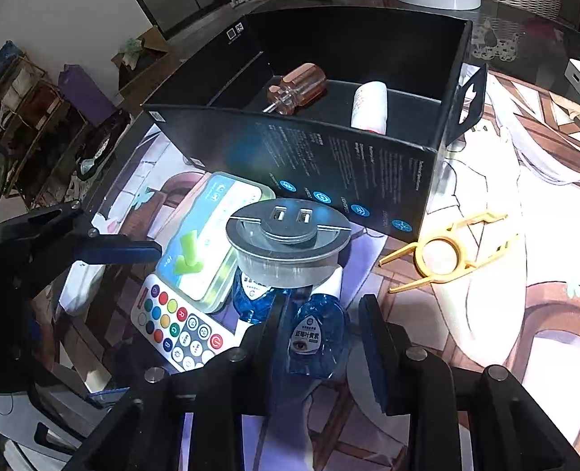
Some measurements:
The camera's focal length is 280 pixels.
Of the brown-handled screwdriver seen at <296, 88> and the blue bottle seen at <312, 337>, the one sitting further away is the brown-handled screwdriver.
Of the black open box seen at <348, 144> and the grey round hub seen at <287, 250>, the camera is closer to the black open box.
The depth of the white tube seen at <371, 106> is 150 mm.
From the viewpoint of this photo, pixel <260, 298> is 128 mm away.
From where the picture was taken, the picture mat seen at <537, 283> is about 98 mm away.
